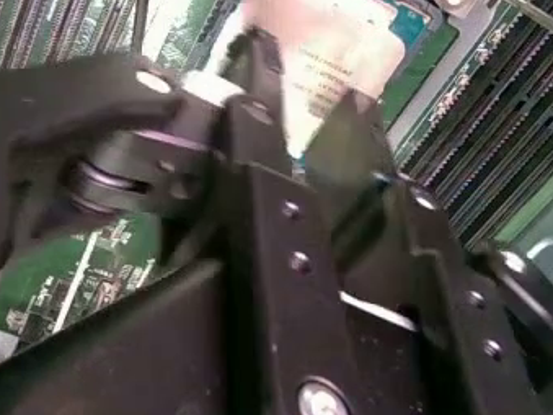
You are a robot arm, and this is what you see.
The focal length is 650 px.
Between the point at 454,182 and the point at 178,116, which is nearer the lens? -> It looks like the point at 178,116 is nearer.
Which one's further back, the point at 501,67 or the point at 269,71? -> I'd go with the point at 501,67.
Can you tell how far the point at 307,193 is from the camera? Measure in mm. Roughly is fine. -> Roughly 100 mm from the viewpoint.
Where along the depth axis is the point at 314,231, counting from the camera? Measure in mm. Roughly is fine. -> It's 93 mm away.
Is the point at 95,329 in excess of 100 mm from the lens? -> no
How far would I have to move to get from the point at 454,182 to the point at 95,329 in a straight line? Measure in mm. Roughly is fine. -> Close to 142 mm.
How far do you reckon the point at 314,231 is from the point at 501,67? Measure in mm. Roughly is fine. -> Estimated: 100 mm.
